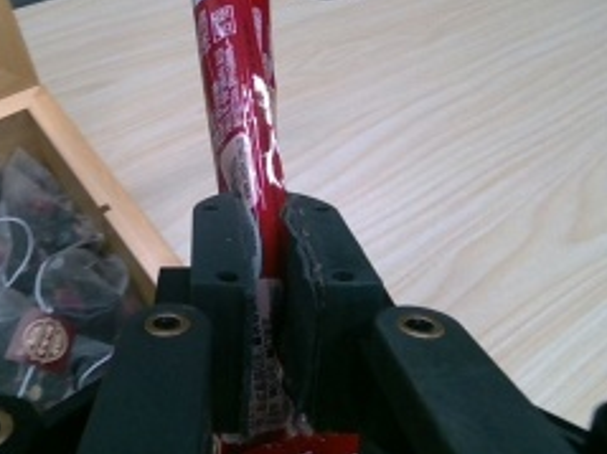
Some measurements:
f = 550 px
Operator: Depth estimate for the point at (163, 59), please. Measure in centimeters.
Robot: 37.3
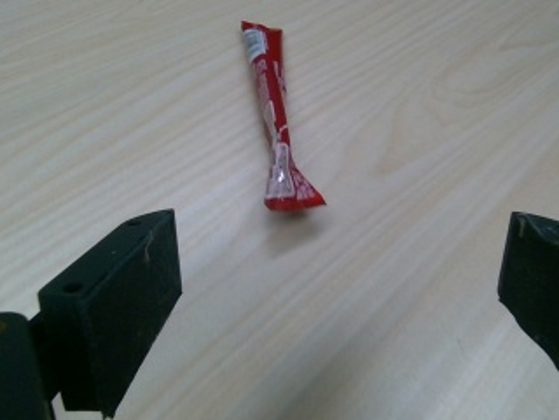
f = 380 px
Operator: Depth estimate for the sachet at (275, 123), please. Measure in centimeters.
Robot: 19.5
